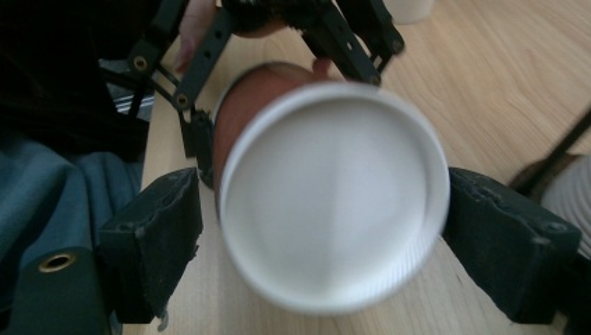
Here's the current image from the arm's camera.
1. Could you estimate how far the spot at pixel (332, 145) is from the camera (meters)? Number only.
0.076
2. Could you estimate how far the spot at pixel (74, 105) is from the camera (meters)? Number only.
0.284
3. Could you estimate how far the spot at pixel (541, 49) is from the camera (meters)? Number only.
0.265
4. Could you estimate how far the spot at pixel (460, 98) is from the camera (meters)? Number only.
0.248
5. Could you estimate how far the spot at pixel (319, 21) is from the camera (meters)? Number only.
0.142
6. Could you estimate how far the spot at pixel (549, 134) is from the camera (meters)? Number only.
0.218
